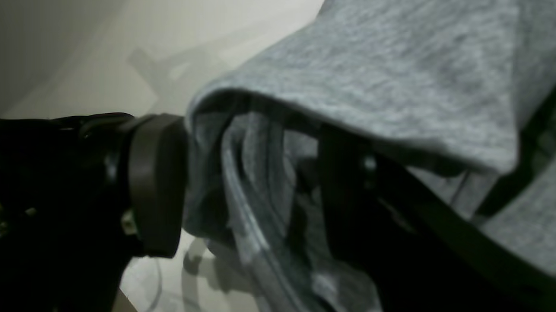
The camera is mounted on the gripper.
From the viewpoint of this photo, the surface at [60, 78] is 0.264 meters away.
From the viewpoint of this photo, the surface at [66, 52] is 0.261 meters away.
From the viewpoint of this photo, the surface at [141, 65] is 0.229 meters away.
From the viewpoint of this photo, the surface at [238, 47] is 0.198 meters away.
From the viewpoint of this photo, the surface at [205, 16] is 0.207 meters away.
From the viewpoint of this photo, the surface at [143, 292] is 0.235 meters away.
